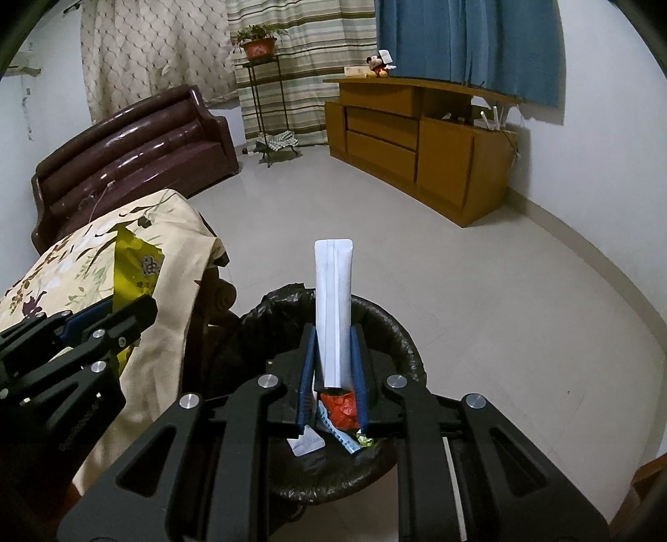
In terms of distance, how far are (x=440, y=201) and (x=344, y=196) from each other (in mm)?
564

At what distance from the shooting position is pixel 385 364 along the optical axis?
0.297 feet

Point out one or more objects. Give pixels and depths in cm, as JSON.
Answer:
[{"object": "trash bin", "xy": [388, 334], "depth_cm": 26.7}, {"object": "white sachet", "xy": [334, 309], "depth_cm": 12.4}]

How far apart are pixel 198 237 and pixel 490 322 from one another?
90.3 cm

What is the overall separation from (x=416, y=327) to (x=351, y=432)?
2.009 feet

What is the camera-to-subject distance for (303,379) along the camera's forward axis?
0.271ft

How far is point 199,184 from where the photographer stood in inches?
69.75

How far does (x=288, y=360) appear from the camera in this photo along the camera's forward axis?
0.306ft

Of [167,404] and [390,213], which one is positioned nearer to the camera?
[167,404]

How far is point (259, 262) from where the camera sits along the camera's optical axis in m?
1.13

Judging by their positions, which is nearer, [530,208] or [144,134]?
[530,208]

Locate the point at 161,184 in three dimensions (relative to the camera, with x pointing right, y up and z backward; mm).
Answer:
(-1282, 635, -1525)

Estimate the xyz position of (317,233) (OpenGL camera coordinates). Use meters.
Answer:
(-0.079, 0.177, -1.251)

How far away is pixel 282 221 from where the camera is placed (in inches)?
53.82

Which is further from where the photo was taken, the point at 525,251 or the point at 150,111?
the point at 150,111

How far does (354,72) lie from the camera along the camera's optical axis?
1370 millimetres

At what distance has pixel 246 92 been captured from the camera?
76.23 inches

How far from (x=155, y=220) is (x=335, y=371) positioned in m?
0.39
